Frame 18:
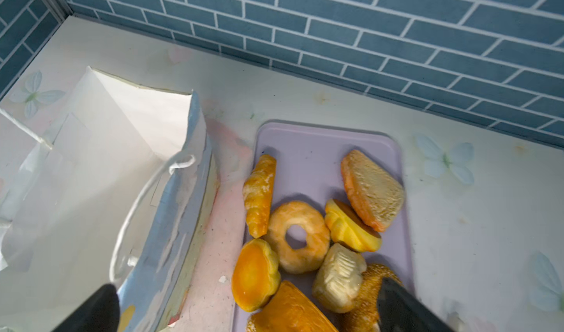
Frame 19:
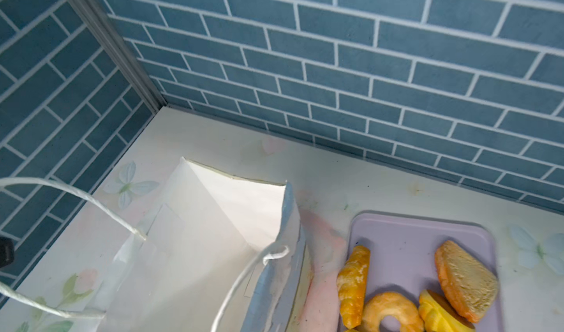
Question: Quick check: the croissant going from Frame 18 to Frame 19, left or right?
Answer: Right.

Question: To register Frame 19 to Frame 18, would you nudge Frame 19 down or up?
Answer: Up.

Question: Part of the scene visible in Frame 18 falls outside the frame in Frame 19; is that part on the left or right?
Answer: Right.

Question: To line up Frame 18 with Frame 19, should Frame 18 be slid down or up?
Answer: Down.

